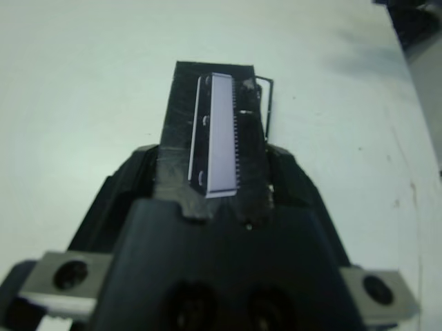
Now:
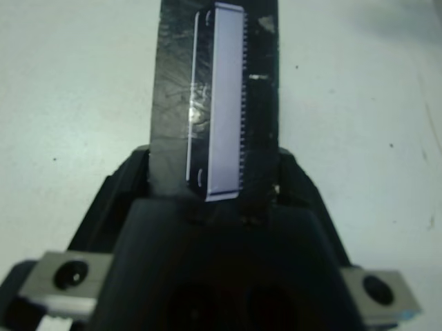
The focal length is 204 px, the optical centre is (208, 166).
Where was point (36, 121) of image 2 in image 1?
[146, 112]
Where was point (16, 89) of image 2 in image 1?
[137, 97]
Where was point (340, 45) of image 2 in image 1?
[323, 91]
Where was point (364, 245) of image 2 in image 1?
[335, 204]
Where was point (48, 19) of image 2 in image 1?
[154, 66]
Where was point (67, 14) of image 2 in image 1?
[164, 65]
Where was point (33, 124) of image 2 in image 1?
[144, 114]
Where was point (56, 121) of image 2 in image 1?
[156, 114]
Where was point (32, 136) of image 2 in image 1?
[144, 119]
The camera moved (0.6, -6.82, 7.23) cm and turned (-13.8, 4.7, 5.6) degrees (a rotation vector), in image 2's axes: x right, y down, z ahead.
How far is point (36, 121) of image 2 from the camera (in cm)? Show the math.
Same point in image 1: (146, 112)
Lens distortion: small
Corrected for the turn = (146, 112) rotated by (13.8, -4.7, -5.6) degrees = (112, 60)
Disparity in x = 112 - 36 = 76 px
Pixels from centre = 112 - 208 = -96 px
Depth = (focal length · move right - pixels from centre · move ahead) / disparity = (204 · 0.6 - (-96) · 7.23) / 76 = (122.4 - (-694.08)) / 76 = 816.48 / 76 = 10.7 cm
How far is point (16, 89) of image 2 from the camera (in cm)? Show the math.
Same point in image 1: (137, 97)
Lens distortion: too large to triangulate
Estimated depth ≈ 10.9 cm
